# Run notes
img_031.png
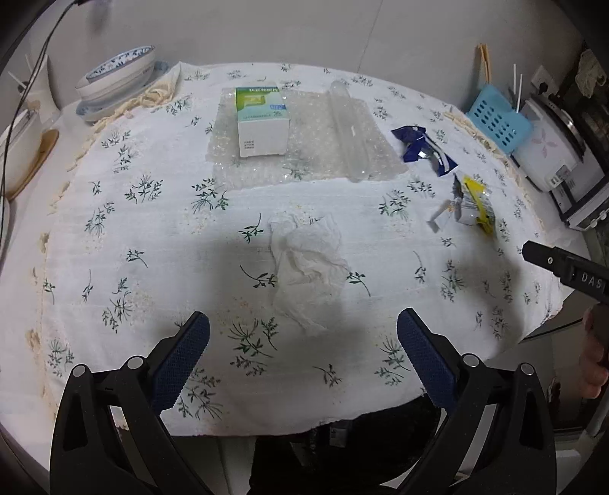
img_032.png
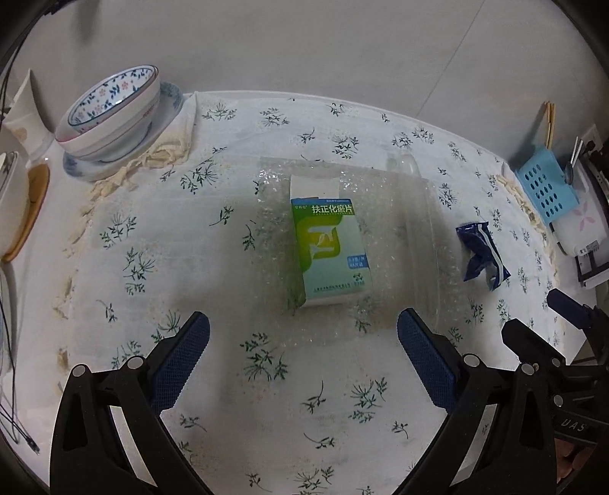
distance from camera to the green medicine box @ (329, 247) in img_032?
About 161 mm.
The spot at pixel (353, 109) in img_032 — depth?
Roughly 306 mm.
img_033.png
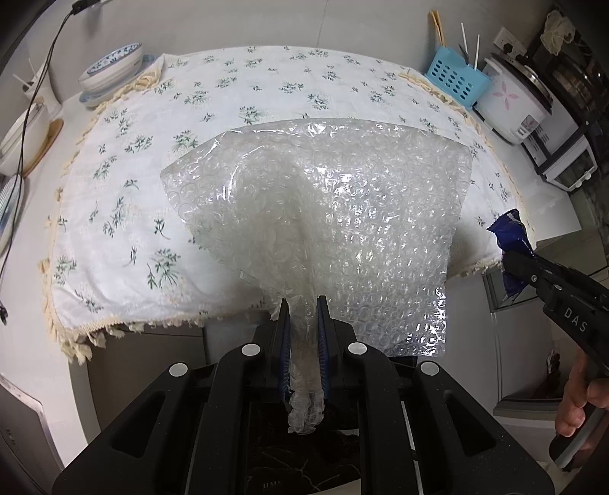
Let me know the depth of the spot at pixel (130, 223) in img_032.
193 mm.
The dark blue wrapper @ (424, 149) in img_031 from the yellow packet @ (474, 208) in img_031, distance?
Approximately 110 mm.
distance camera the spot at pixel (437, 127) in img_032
The depth is 345 mm.
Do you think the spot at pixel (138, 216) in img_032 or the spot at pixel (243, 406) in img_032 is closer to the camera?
That's the spot at pixel (243, 406) in img_032.
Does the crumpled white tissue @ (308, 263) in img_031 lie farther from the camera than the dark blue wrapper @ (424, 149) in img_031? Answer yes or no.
No.
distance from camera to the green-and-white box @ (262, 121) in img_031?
Looks like 187 mm.
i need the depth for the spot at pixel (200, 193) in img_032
Maybe 220 mm.
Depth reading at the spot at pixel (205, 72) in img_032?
About 251 mm from the camera.
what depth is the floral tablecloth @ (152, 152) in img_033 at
The camera is 244 mm from the floral tablecloth @ (152, 152) in img_033.
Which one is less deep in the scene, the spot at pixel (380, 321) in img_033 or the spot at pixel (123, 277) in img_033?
The spot at pixel (380, 321) in img_033 is closer.
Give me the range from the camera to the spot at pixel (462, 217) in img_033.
Roughly 278 mm.
